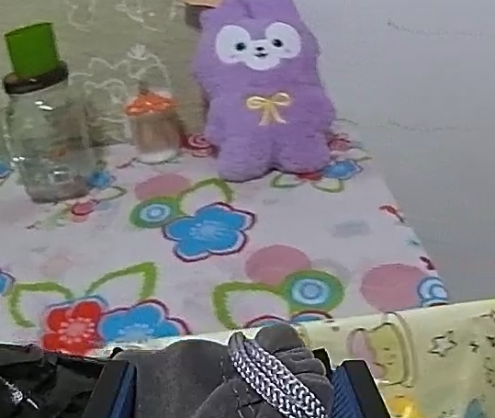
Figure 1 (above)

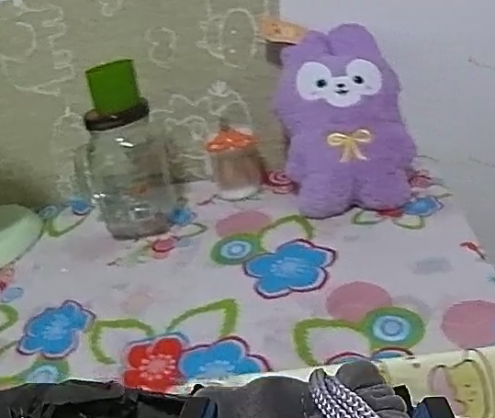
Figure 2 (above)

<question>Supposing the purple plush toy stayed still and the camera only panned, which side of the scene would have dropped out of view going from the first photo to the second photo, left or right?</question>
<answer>right</answer>
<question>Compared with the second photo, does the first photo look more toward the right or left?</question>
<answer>right</answer>
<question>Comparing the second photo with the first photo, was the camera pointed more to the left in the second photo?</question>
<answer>yes</answer>
